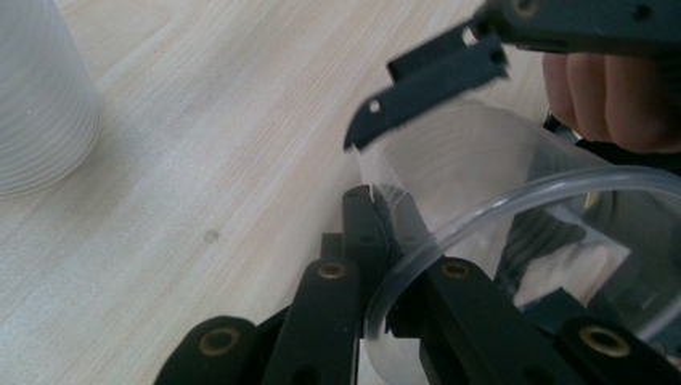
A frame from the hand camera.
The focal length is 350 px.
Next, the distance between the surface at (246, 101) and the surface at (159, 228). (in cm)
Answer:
Straight line: 7.5 centimeters.
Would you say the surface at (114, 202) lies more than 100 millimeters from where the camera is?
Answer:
yes
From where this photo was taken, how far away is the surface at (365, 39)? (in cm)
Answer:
It's about 22.1 centimeters away.
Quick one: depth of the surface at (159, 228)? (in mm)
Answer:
Estimated at 149 millimeters.
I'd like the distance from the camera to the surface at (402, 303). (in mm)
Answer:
82 millimeters, roughly.
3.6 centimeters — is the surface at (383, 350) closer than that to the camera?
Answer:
no
